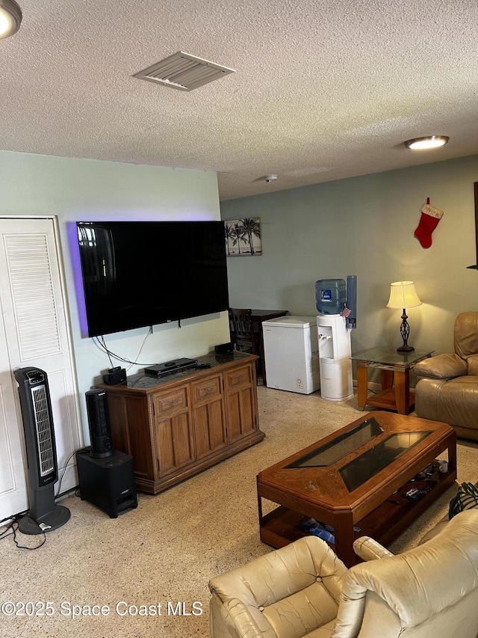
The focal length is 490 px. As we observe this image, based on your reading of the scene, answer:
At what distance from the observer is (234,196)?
20.5 feet

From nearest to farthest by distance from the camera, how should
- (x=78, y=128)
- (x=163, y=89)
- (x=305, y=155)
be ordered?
(x=163, y=89) → (x=78, y=128) → (x=305, y=155)

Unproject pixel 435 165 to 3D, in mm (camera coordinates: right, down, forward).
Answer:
(1914, -1489, 4758)

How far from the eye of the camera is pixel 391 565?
3.94ft

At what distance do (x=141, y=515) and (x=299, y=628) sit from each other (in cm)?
175

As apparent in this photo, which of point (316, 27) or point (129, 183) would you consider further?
point (129, 183)

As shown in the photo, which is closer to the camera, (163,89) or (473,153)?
(163,89)

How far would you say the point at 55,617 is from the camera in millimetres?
2303

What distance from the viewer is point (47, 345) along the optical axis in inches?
132

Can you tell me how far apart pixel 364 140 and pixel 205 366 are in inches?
81.1

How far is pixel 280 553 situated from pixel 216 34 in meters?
1.89

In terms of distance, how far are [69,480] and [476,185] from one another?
4261mm

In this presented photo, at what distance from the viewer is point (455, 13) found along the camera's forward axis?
1.65 meters

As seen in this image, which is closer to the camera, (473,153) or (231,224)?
(473,153)

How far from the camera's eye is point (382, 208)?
17.0ft

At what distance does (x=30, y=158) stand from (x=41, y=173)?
0.37 ft

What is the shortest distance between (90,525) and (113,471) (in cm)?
36

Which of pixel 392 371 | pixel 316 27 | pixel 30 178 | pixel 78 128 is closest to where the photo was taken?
pixel 316 27

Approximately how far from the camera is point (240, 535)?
9.36 feet

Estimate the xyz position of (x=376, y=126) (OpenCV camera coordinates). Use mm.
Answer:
(880, -1238, 3143)

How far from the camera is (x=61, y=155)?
10.8 ft

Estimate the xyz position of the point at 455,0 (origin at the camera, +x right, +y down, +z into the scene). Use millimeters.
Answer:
(694, -1018, 1565)

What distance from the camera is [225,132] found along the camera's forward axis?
3.03 meters
